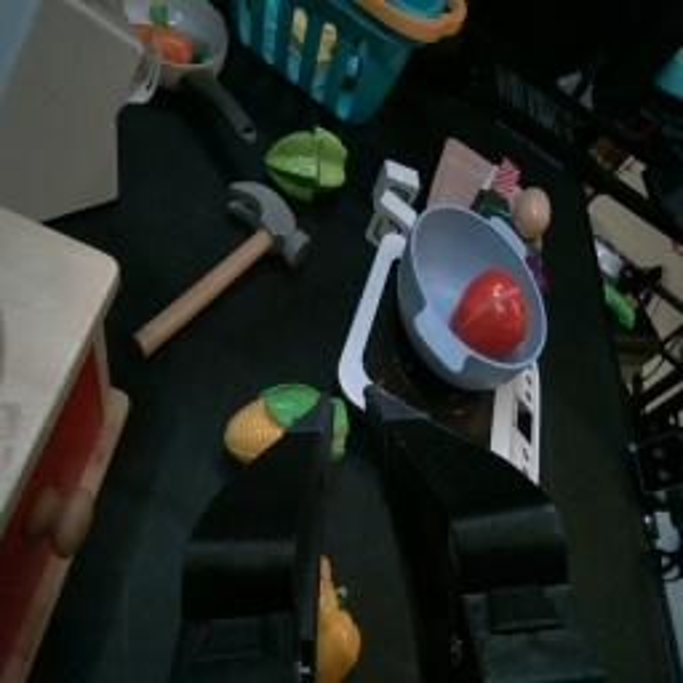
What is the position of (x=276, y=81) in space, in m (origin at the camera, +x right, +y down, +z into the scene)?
(-0.064, -0.190, 0.400)

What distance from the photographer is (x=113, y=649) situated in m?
0.19

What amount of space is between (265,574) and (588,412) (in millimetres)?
375

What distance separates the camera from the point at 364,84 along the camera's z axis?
0.38 meters

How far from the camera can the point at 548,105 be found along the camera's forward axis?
1.919 ft

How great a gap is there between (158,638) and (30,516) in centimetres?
7.6

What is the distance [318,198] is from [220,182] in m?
0.08

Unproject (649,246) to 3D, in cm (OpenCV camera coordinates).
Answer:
(58.0, -13.9, 78.2)

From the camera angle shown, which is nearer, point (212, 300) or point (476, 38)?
point (212, 300)

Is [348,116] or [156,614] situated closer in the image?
[156,614]

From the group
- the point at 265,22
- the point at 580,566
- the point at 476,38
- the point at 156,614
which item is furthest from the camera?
the point at 476,38

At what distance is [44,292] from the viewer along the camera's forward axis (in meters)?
0.15

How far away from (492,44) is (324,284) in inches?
17.65

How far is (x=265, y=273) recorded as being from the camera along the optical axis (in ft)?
1.00

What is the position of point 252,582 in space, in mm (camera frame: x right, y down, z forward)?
(-15, 30, 69)

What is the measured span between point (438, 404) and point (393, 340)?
0.04 m

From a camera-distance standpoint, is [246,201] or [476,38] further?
[476,38]

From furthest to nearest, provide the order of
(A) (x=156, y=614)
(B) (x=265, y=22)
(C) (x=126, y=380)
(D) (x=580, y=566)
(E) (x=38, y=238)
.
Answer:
(B) (x=265, y=22), (D) (x=580, y=566), (C) (x=126, y=380), (A) (x=156, y=614), (E) (x=38, y=238)

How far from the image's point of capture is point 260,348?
278 mm

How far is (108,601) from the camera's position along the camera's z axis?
19.5 cm

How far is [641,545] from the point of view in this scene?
327 mm

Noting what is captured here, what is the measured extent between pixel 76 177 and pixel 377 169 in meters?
0.25

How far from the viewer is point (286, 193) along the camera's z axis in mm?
344
